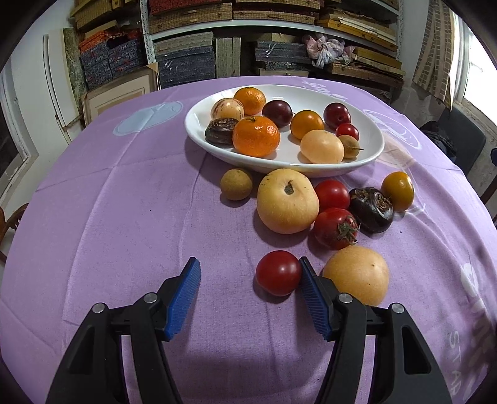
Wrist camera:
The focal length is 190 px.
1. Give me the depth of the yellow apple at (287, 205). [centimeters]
About 11.9 cm.
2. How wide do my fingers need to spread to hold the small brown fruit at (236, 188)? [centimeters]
About 2.7 cm.
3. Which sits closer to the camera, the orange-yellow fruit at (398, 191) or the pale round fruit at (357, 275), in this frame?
The pale round fruit.
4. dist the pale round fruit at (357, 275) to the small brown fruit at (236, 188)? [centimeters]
About 10.7 cm.
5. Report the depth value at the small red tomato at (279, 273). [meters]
About 0.102 m.
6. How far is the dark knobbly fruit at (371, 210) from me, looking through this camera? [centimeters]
About 12.8 cm.
